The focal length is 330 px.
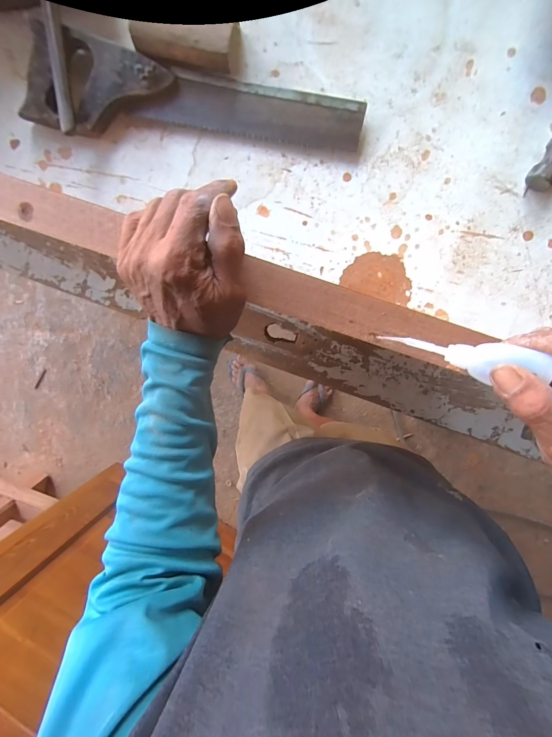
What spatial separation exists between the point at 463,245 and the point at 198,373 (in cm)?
31.9

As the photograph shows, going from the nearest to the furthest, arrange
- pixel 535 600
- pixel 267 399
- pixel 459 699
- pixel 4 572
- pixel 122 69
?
pixel 459 699 → pixel 122 69 → pixel 535 600 → pixel 267 399 → pixel 4 572

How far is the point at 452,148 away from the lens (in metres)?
0.350

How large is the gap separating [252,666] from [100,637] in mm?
113

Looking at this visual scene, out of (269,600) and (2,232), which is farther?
(2,232)

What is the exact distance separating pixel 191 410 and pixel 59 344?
1.243 metres

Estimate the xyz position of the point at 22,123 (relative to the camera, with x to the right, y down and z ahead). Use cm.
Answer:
(-28.0, -27.0, 36.2)

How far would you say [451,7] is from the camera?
332 millimetres

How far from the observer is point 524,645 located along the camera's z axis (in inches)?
8.51

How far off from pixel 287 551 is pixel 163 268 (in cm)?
28.4

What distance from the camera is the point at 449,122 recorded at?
34.7 centimetres

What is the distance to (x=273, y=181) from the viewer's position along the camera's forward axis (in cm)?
36.2

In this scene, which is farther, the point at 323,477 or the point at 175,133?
the point at 323,477

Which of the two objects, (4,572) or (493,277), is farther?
(4,572)

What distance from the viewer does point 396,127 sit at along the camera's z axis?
349 mm

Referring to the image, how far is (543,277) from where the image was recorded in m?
0.364

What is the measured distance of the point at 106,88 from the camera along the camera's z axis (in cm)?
33.6

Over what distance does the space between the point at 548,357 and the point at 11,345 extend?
1.603 meters

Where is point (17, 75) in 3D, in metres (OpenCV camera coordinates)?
(-0.282, -0.320, 0.358)

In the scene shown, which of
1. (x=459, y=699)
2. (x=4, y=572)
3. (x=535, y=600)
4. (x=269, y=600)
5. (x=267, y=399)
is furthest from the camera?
(x=4, y=572)

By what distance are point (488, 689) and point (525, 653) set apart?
0.169 feet

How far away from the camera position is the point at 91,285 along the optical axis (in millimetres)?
388

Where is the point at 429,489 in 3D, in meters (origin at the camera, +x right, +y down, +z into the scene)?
(0.213, 0.167, 0.454)
